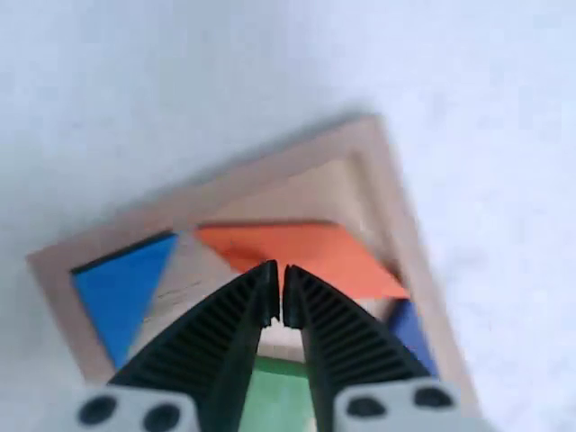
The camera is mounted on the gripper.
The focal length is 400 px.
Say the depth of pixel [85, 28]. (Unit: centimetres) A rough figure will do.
13 centimetres.
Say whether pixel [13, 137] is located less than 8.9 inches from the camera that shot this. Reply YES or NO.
YES.
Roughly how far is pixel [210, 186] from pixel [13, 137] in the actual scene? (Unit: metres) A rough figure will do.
0.06 metres.
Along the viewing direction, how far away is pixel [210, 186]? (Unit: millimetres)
137 millimetres.
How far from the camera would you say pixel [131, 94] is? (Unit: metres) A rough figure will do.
0.13 metres.
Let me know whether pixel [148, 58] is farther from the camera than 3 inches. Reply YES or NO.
YES.
